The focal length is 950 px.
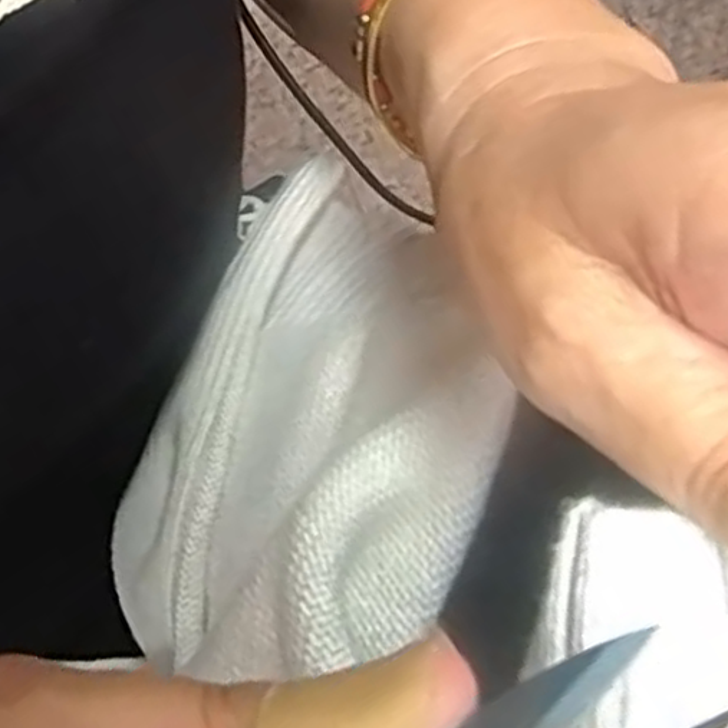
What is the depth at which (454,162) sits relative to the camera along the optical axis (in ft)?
0.551

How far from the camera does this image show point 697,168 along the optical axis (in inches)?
4.58

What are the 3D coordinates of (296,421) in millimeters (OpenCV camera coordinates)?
(-18, 15, 252)

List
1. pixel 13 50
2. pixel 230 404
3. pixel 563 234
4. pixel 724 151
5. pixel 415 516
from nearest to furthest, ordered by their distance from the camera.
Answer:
1. pixel 724 151
2. pixel 563 234
3. pixel 13 50
4. pixel 415 516
5. pixel 230 404

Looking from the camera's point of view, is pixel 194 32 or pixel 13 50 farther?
pixel 194 32

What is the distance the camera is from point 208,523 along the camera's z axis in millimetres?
259

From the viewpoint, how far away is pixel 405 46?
210mm

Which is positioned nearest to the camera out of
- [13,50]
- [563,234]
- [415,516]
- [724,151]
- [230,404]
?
[724,151]

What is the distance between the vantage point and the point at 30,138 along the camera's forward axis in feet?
0.573

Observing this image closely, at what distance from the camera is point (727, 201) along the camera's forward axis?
0.370ft

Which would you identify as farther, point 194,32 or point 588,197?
point 194,32

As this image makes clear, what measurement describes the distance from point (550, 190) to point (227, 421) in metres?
0.155

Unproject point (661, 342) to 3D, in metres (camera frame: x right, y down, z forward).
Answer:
(0.039, -0.003, 0.127)

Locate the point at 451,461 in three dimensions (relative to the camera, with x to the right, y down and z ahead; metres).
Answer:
(0.018, 0.020, 0.196)

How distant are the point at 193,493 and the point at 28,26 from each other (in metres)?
0.138

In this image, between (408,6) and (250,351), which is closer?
(408,6)

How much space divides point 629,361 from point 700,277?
0.048ft

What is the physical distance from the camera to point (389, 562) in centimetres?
19.7

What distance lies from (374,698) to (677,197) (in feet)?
0.229

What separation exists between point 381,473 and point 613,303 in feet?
0.238

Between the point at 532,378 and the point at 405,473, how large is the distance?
0.059 meters

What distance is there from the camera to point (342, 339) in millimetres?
259

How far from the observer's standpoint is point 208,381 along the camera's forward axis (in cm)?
27.2
